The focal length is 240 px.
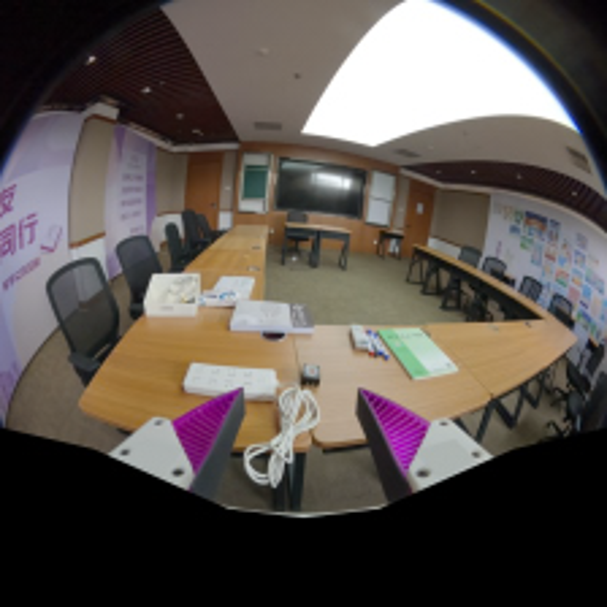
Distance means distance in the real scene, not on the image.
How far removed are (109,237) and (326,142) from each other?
4.640 meters

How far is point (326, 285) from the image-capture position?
3.469 meters

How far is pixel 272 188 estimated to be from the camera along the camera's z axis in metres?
5.206

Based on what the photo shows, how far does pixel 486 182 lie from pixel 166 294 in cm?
626.9

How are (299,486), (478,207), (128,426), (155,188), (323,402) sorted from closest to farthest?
(128,426) < (323,402) < (299,486) < (155,188) < (478,207)

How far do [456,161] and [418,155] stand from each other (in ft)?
2.899

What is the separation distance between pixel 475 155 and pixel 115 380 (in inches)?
188.92

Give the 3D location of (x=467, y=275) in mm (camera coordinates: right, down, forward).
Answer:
(2244, -377, 2675)

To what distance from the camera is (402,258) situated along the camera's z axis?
6443 millimetres

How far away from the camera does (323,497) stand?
32.91 inches

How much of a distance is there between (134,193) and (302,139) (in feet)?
11.915

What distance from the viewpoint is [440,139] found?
8.338 ft

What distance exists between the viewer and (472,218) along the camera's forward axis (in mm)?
4649

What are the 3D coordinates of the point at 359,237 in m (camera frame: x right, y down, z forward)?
(1.468, -1.742, 6.049)

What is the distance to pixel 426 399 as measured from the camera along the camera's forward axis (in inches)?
21.25

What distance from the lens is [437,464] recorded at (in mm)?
61

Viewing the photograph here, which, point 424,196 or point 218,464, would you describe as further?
point 424,196

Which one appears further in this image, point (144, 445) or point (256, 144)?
point (256, 144)

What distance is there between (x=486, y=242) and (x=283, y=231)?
5.033m

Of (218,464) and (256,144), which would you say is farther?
(256,144)

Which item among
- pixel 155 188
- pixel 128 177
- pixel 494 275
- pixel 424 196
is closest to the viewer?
pixel 128 177

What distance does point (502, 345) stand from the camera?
82.8cm

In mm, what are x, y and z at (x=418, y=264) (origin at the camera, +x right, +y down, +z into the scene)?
(3090, -1033, 5818)
